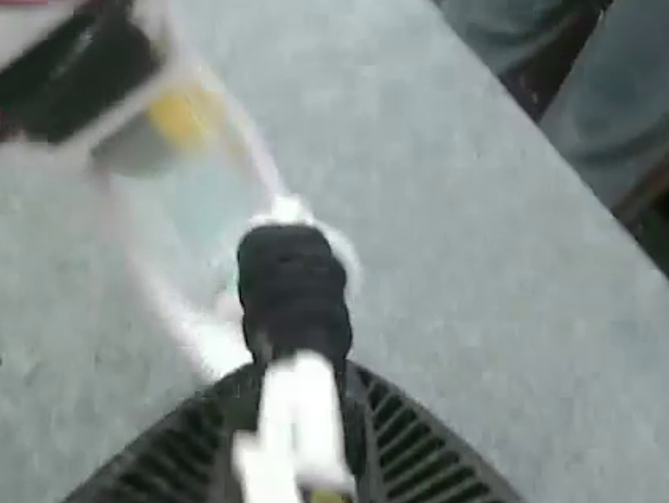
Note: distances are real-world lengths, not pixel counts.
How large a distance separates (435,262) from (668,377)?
0.172m

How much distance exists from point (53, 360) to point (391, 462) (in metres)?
0.278

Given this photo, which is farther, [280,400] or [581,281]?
[581,281]

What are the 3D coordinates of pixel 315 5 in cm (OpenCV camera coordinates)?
(-1.4, -17.8, 53.1)

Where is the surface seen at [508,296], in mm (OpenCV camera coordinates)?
(110, 28, 455)

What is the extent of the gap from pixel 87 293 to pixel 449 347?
0.202m

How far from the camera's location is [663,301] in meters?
0.501

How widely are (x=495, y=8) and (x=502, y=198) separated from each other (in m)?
0.430

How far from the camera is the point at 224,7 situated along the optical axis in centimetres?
49.8

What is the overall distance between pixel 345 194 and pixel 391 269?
56 millimetres

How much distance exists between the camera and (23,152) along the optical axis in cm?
39.0

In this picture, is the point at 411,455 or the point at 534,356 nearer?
the point at 411,455

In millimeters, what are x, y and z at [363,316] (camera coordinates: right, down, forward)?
(16, 37, 411)

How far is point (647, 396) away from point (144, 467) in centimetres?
42.6

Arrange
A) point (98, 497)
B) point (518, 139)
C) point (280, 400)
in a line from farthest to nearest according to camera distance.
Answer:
point (518, 139)
point (280, 400)
point (98, 497)

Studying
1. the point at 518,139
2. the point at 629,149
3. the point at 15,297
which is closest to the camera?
the point at 15,297

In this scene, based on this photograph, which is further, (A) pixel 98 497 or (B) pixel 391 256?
(B) pixel 391 256

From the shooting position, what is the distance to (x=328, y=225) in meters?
0.435

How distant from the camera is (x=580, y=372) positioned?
0.445 m

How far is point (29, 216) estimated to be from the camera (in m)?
0.373

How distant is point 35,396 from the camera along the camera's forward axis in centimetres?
33.0

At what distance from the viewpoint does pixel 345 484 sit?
98 millimetres

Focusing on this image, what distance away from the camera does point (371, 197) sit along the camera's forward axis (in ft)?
1.503
